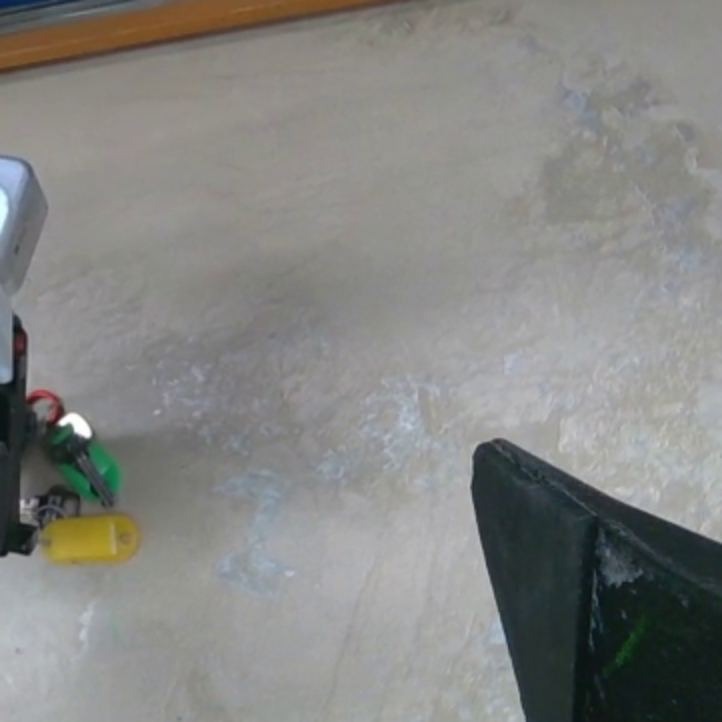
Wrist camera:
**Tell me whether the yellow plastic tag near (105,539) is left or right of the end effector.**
left

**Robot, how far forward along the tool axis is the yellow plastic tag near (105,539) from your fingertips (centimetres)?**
9.2 centimeters

